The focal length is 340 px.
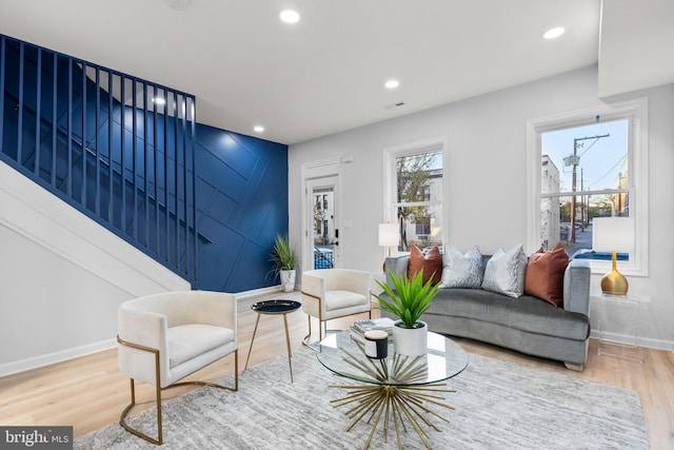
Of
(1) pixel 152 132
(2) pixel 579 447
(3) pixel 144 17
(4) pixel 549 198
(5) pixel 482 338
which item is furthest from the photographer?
(1) pixel 152 132

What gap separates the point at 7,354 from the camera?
264 cm

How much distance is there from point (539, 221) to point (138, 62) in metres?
4.31

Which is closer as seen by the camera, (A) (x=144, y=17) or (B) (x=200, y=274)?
(A) (x=144, y=17)

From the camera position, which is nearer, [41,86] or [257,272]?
[41,86]

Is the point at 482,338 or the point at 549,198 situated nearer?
the point at 482,338

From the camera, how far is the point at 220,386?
92.6 inches

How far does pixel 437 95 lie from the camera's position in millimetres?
3930

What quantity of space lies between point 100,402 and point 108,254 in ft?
4.69

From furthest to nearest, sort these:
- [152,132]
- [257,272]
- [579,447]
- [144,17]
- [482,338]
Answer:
1. [257,272]
2. [152,132]
3. [482,338]
4. [144,17]
5. [579,447]

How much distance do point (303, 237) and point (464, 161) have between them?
9.78 feet

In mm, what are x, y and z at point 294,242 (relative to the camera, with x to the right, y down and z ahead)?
(-770, 323, 6078)

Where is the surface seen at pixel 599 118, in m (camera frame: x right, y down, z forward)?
(2.59, -1.05, 3.32)

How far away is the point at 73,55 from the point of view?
301cm

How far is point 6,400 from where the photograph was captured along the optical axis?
2225mm

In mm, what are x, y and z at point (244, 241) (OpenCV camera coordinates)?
(-1478, 270, 5402)

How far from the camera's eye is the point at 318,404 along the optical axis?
6.95ft

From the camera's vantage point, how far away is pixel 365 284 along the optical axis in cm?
345

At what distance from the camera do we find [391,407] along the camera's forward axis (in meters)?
2.04

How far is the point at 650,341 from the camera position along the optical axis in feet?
9.93

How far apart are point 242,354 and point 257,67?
2664 millimetres

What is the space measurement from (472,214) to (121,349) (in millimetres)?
3621

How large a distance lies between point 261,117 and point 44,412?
12.3ft
